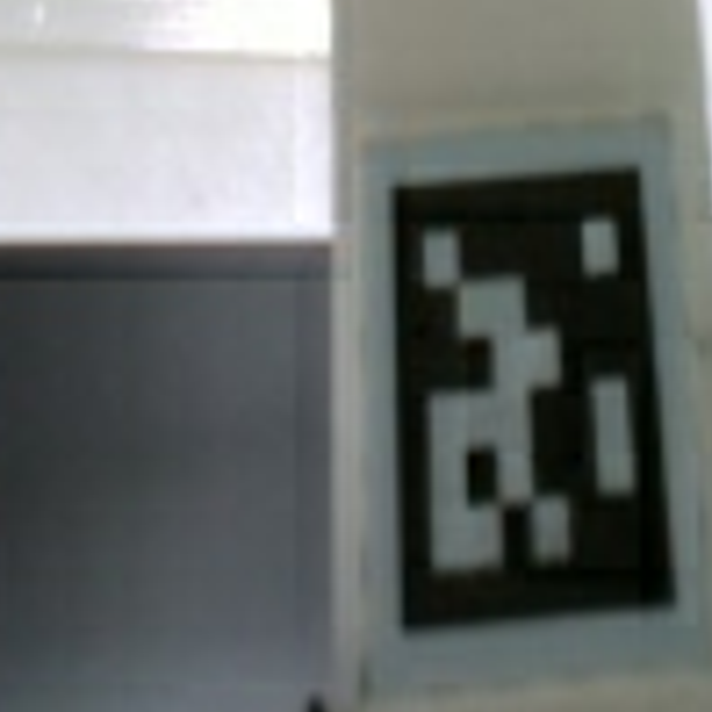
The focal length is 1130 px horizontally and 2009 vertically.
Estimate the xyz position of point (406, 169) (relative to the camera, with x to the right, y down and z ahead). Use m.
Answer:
(0.003, -0.007, 0.076)

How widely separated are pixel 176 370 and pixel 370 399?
5.86 inches

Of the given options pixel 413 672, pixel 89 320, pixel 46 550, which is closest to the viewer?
pixel 413 672

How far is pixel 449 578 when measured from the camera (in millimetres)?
71

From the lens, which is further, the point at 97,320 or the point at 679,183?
the point at 97,320

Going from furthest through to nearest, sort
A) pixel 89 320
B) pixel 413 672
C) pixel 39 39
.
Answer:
pixel 89 320
pixel 39 39
pixel 413 672

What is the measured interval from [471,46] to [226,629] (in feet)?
0.67

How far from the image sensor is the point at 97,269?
0.20 meters

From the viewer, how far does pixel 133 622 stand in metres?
0.27

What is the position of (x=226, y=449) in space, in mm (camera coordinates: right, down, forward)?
(-26, 10, 233)

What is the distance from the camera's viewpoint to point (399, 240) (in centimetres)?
7.5

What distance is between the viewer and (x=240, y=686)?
288 mm

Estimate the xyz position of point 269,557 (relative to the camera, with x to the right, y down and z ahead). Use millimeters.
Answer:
(-19, 25, 256)

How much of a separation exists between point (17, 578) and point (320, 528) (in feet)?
0.21

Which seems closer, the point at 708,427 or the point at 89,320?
the point at 708,427

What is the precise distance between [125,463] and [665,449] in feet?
0.58

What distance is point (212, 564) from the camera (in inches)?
10.07

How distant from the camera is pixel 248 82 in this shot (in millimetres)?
136

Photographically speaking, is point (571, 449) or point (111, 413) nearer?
point (571, 449)

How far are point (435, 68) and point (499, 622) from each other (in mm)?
22

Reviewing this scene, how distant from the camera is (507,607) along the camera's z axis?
7.1 cm

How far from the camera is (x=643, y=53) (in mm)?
76
